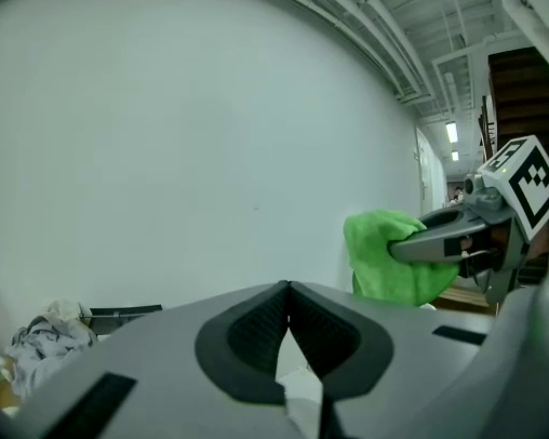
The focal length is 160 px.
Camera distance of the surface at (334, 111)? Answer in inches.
33.4 inches
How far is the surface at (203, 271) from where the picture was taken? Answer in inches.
22.7 inches
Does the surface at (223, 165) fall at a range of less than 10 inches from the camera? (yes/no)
no
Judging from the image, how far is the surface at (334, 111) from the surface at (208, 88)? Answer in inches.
29.5 inches
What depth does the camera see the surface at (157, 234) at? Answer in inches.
19.4 inches
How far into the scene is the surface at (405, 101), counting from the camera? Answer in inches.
56.8 inches
